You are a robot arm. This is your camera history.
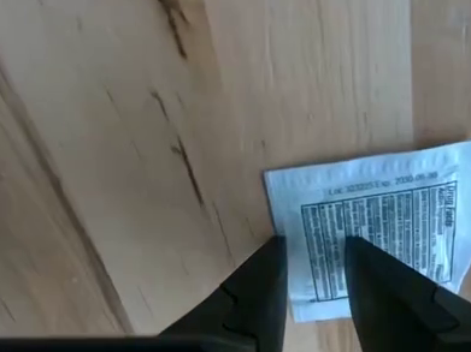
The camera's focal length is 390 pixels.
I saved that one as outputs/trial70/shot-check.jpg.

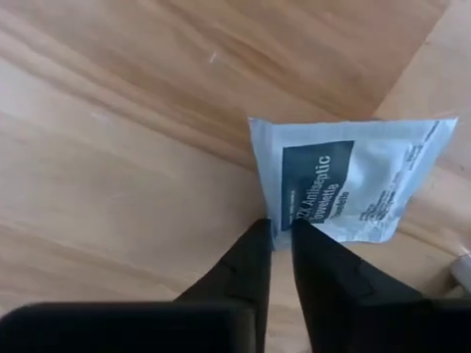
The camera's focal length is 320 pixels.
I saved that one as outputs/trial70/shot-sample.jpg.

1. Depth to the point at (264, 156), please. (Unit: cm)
8.9
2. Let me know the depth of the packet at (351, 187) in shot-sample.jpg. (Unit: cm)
9.6
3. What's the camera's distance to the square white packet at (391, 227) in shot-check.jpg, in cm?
10.4
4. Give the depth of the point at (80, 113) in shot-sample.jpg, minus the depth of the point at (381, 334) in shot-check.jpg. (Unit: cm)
2.3
